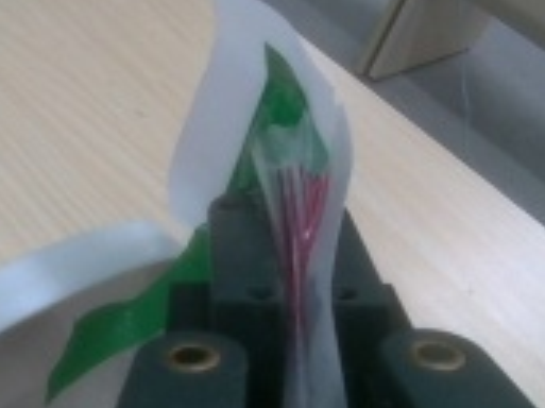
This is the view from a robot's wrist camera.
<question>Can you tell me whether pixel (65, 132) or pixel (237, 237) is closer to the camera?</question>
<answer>Between pixel (65, 132) and pixel (237, 237), the one that comes first in depth is pixel (237, 237).</answer>
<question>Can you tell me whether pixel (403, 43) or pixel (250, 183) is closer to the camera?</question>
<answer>Between pixel (403, 43) and pixel (250, 183), the one that comes first in depth is pixel (250, 183).</answer>
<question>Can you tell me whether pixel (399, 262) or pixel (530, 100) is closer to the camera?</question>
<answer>Between pixel (399, 262) and pixel (530, 100), the one that comes first in depth is pixel (399, 262).</answer>
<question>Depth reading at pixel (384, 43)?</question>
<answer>In camera coordinates, pixel (384, 43) has a depth of 73.5 inches.</answer>
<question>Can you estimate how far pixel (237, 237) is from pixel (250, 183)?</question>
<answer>The estimated distance from pixel (237, 237) to pixel (250, 183) is 0.6 inches.</answer>
